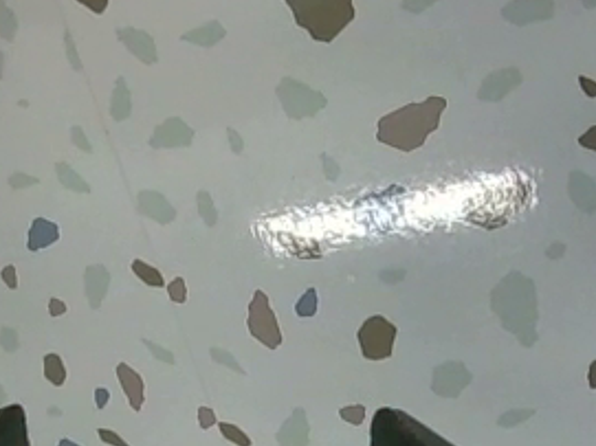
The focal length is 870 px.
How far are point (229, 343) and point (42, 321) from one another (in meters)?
0.087

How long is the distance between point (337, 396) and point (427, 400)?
0.101 feet

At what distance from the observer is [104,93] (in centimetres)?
28.0

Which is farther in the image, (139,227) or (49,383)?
(49,383)

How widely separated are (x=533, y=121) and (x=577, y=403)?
8.0 centimetres

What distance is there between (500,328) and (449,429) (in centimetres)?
4.0

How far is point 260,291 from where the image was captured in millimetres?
280

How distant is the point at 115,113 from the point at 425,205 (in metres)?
0.105

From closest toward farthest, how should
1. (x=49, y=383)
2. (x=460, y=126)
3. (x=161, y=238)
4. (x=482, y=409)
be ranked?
(x=460, y=126) < (x=482, y=409) < (x=161, y=238) < (x=49, y=383)

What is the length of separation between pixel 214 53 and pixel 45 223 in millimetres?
101

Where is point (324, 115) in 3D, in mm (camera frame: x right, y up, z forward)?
(7, 29, 249)

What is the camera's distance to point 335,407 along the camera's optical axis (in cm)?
28.3

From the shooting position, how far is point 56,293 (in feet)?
1.064

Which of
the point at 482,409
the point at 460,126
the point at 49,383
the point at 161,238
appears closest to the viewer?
the point at 460,126

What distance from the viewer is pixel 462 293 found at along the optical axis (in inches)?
9.79

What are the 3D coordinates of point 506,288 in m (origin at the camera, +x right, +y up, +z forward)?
(0.056, -0.019, 0.242)

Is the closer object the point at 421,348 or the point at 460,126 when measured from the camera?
the point at 460,126

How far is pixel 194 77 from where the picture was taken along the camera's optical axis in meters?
0.263

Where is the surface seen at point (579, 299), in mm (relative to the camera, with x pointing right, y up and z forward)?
(73, -21, 235)

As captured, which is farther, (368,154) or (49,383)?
(49,383)

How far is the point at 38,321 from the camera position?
13.19 inches

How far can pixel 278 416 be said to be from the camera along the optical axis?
0.971 feet

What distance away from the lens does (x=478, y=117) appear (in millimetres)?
230
